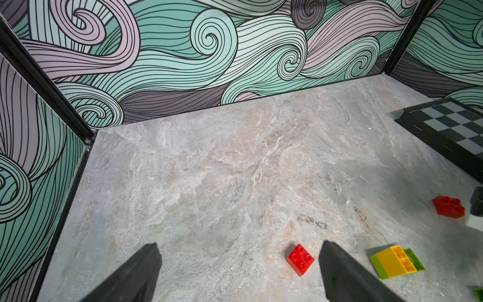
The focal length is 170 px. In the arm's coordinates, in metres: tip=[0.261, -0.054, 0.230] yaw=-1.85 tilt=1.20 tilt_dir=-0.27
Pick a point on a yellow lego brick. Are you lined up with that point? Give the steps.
Yellow lego brick: pixel (398, 265)
Going straight down, the gripper lands at: (242, 292)
Error right in the picture: about 0.241 m
Error up in the picture: about 0.027 m
Picture right, in the arm's axes = (cos(yaw), sin(yaw)) = (cos(-1.85), sin(-1.85)) = (-0.276, -0.961)
Picture up, in the arm's axes = (-sin(yaw), cos(yaw)) = (0.961, -0.276)
Move = error right * picture right + error up * picture up = 0.241 * (-0.276, -0.961) + 0.027 * (0.961, -0.276) = (-0.041, -0.239) m
New position = tip + move = (0.261, -0.054) + (-0.041, -0.239) = (0.220, -0.293) m
Distance to move = sqrt((-0.041)^2 + (-0.239)^2) = 0.242 m
Lined up (within 0.02 m)? 0.242 >= 0.02, so no
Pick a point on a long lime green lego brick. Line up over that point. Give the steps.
Long lime green lego brick: pixel (374, 260)
Going straight down, the gripper lands at: (242, 292)
Error right in the picture: about 0.228 m
Error up in the picture: about 0.039 m
Picture right, in the arm's axes = (cos(yaw), sin(yaw)) = (cos(-1.85), sin(-1.85)) = (-0.276, -0.961)
Picture up, in the arm's axes = (-sin(yaw), cos(yaw)) = (0.961, -0.276)
Move = error right * picture right + error up * picture up = 0.228 * (-0.276, -0.961) + 0.039 * (0.961, -0.276) = (-0.025, -0.230) m
New position = tip + move = (0.261, -0.054) + (-0.025, -0.230) = (0.236, -0.284) m
Distance to move = sqrt((-0.025)^2 + (-0.230)^2) = 0.231 m
Lined up already (within 0.02 m)? 0.231 >= 0.02, so no
